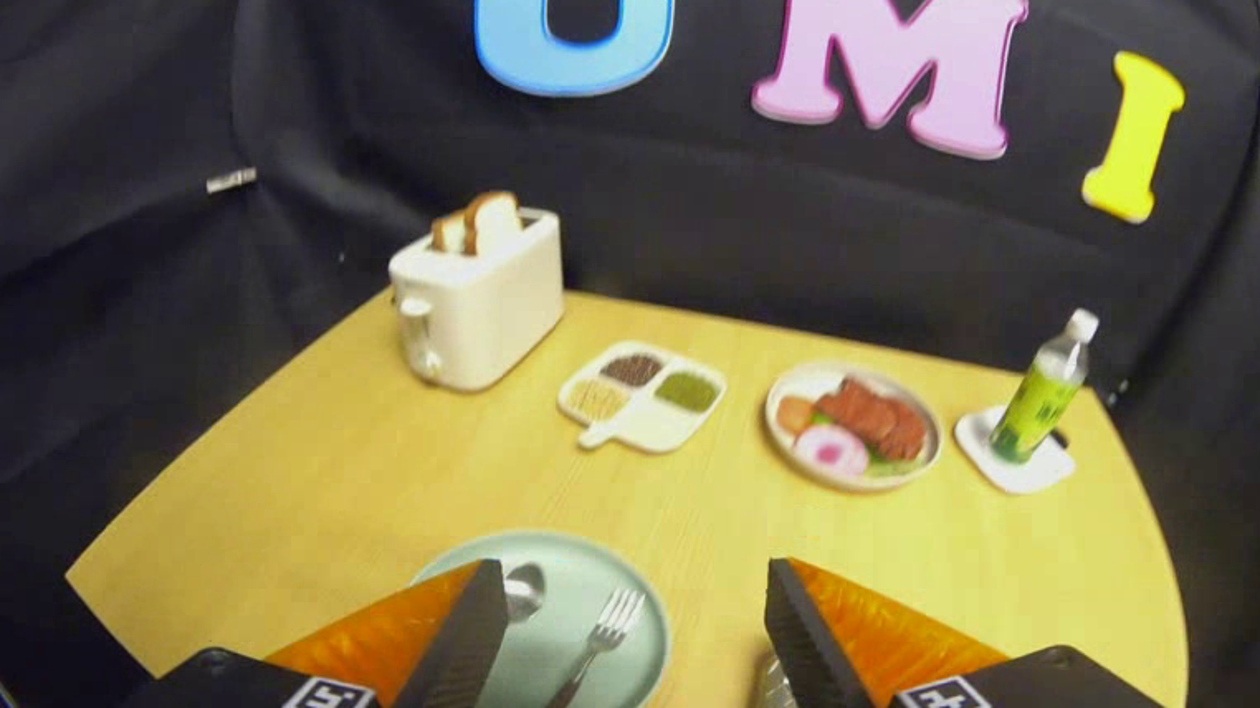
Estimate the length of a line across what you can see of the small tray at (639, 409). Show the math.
Real span ≈ 18.0 cm
Opposite edges: (558, 392), (719, 400)
Span in the image = sqrt((719 - 558)^2 + (400 - 392)^2) = 161 px
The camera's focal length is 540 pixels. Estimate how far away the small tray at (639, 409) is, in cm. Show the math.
Depth = focal length * real span / span in the image = 540 * 18.0 / 161 = 60.4 cm
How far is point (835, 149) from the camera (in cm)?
63.2
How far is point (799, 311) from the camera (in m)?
0.785
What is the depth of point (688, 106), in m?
0.644
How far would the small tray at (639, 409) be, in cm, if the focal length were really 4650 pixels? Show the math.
Depth = focal length * real span / span in the image = 4650 * 18.0 / 161 = 519.9 cm
